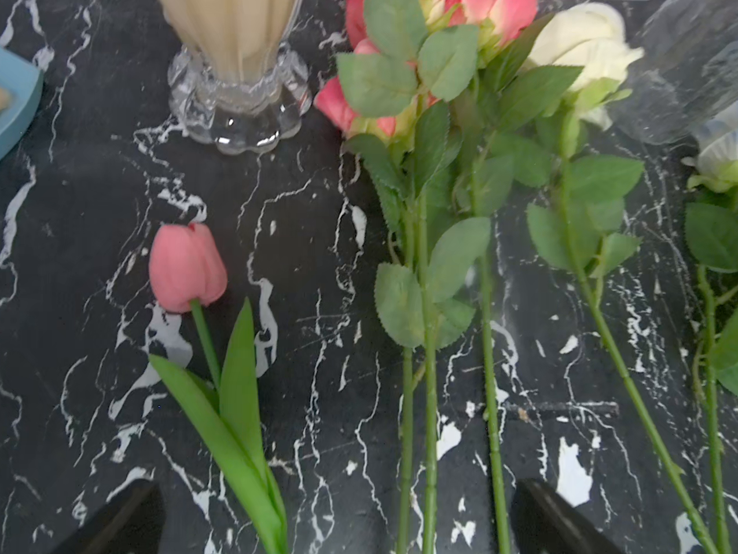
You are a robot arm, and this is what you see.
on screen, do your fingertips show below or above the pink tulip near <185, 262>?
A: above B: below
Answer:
B
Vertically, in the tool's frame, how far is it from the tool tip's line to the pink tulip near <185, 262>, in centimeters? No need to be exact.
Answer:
1 centimeter up
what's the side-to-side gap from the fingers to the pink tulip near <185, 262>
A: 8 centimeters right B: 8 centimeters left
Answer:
B
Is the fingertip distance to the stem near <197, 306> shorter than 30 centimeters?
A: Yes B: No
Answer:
A
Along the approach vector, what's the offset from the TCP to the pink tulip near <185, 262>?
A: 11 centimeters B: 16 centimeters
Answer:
A
